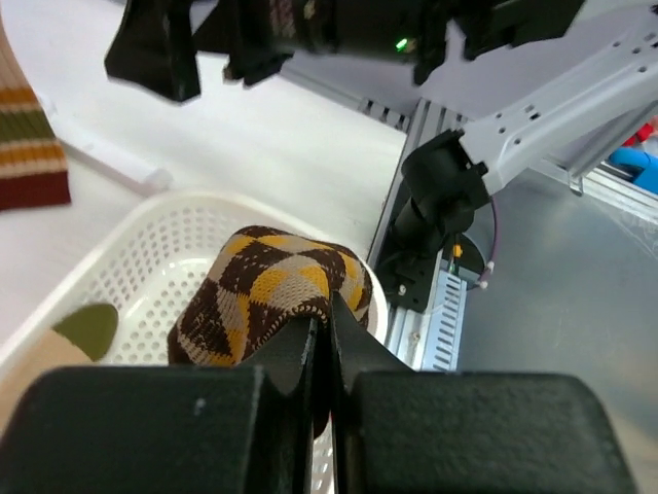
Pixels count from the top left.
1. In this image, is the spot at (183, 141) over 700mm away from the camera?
Nope
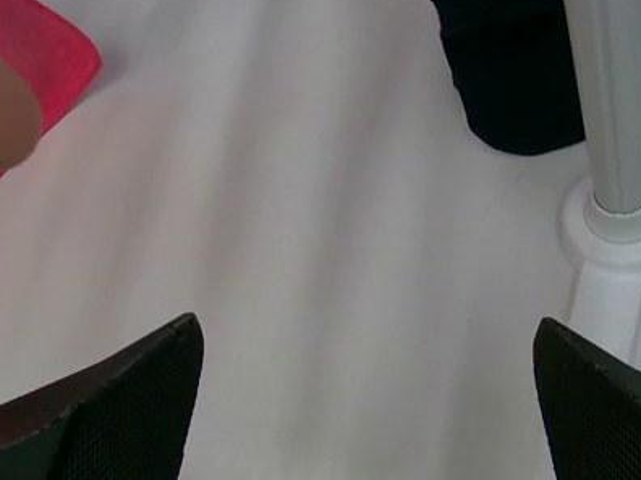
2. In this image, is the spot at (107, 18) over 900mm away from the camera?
Nope
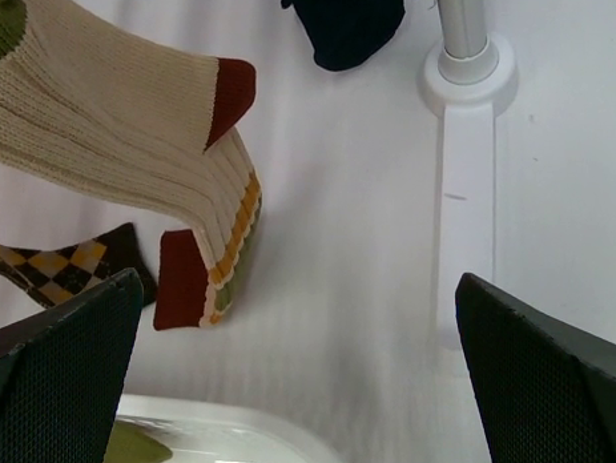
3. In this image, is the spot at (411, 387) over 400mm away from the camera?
Nope
